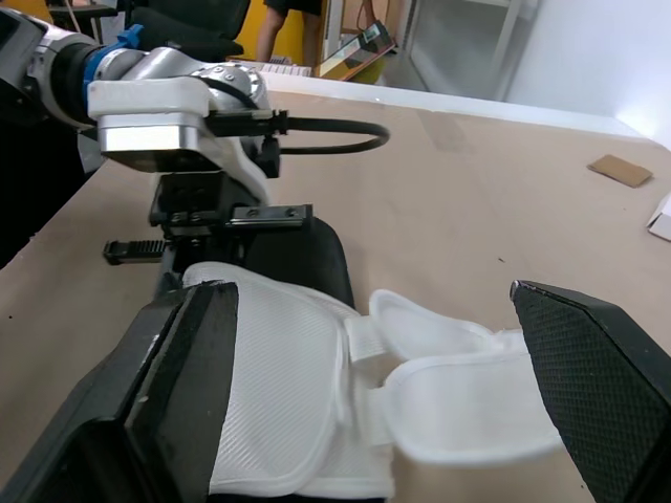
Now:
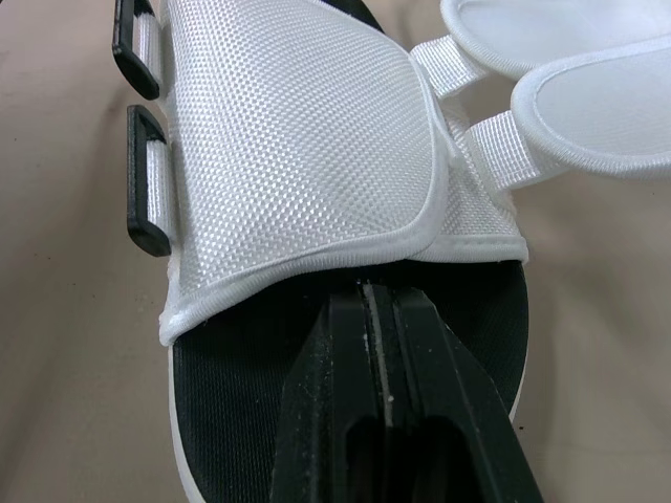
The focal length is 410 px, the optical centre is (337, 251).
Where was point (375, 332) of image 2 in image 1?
out of view
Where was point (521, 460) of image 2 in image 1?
on the gripper
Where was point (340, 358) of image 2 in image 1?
on the gripper
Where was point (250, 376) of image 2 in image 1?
out of view
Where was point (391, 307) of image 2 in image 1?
out of view
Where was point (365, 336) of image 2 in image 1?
out of view
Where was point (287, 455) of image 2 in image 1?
on the gripper
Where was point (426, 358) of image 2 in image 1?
on the gripper
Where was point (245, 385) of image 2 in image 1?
out of view
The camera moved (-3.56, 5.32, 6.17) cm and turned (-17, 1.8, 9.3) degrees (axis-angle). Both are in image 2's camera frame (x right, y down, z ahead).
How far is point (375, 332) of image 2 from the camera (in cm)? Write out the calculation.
In image 1: out of view, so can't triangulate
Estimated depth ≈ 6.9 cm
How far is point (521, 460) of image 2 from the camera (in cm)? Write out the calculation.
In image 1: it moves with the camera, so can't triangulate
Estimated depth ≈ 5.3 cm
